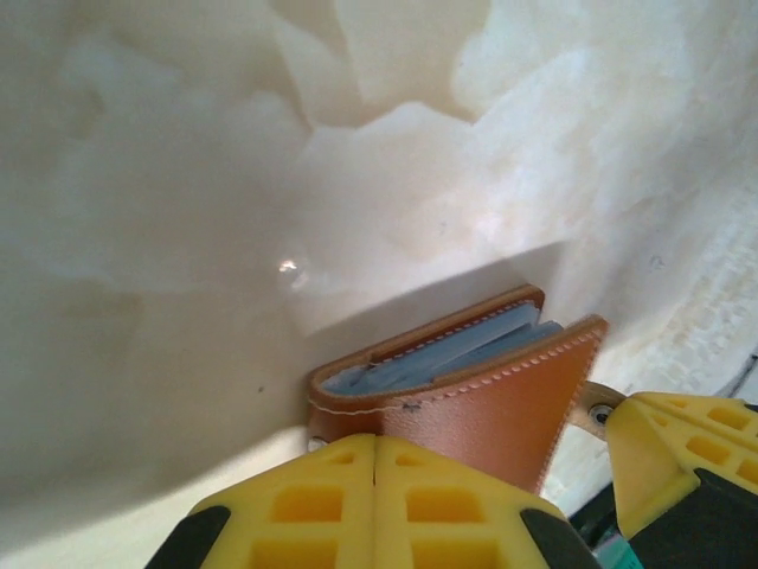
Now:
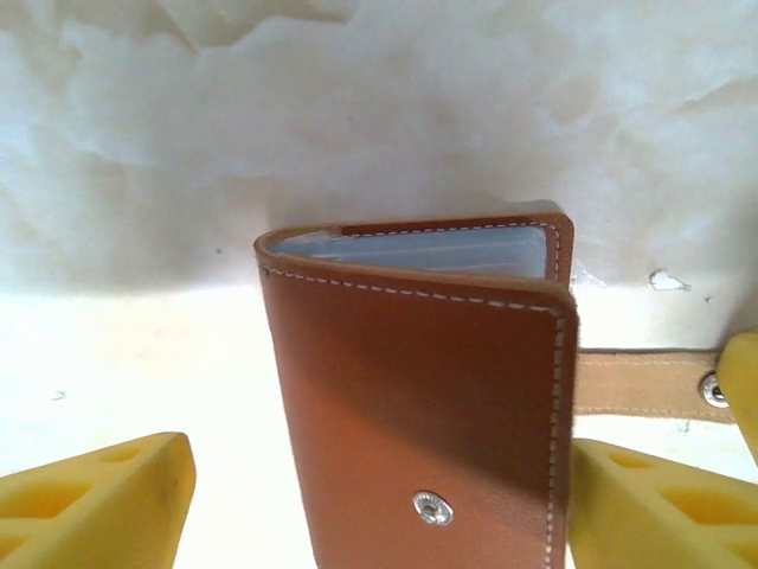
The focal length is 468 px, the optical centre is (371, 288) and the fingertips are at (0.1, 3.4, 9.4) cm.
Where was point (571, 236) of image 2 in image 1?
[542, 307]
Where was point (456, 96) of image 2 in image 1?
[522, 204]
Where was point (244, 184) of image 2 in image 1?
[316, 303]
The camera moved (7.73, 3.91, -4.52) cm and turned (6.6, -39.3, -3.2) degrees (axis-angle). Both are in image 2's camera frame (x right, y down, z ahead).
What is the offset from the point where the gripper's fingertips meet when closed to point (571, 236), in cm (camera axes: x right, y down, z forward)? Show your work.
Match in image 1: (542, 307)
Lens distortion: small
Corrected for the turn = (542, 307) rotated by (-6.6, 39.3, 3.2) degrees = (1169, 437)
Shift in x = 1169 - 571 = 598 px
Pixels from centre = 1169 - 371 = 798 px
Depth = (focal length × move right - pixels from centre × move ahead) / shift = (468 × 7.73 - 798 × (-4.52)) / 598 = (3617.64 - (-3606.96)) / 598 = 7224.6 / 598 = 12.1 cm
Right of the camera = (x - centre x) × depth / focal length = (571 - 371) × 12.1 / 468 = 5.2 cm
Down from the camera = (y - centre y) × depth / focal length = (236 - 288) × 12.1 / 468 = -1.3 cm
From the fingertips = (right, down, depth) - fingertips = (5.2, -1.3, 12.1) - (0.1, 3.4, 9.4) = (5.1, -4.7, 2.7) cm
Between the fingers? no
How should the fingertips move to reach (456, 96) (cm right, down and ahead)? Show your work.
Match in image 1: (522, 204)
Lens distortion: small
Corrected for the turn = (522, 204) rotated by (-6.6, 39.3, 3.2) degrees = (1094, 248)
Shift in x = 1094 - 456 = 638 px
Pixels from centre = 1094 - 371 = 723 px
Depth = (focal length × move right - pixels from centre × move ahead) / shift = (468 × 7.73 - 723 × (-4.52)) / 638 = (3617.64 - (-3267.96)) / 638 = 6885.6 / 638 = 10.8 cm
Right of the camera = (x - centre x) × depth / focal length = (456 - 371) × 10.8 / 468 = 2.0 cm
Down from the camera = (y - centre y) × depth / focal length = (96 - 288) × 10.8 / 468 = -4.4 cm
From the fingertips = (right, down, depth) - fingertips = (2.0, -4.4, 10.8) - (0.1, 3.4, 9.4) = (1.9, -7.8, 1.4) cm
Between the fingers? no
